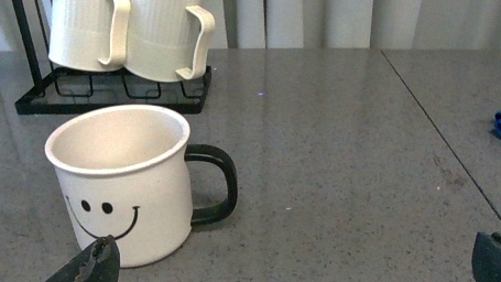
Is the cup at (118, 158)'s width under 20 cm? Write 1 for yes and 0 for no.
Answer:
1
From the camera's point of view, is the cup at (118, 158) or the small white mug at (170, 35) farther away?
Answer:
The small white mug lies farther out.
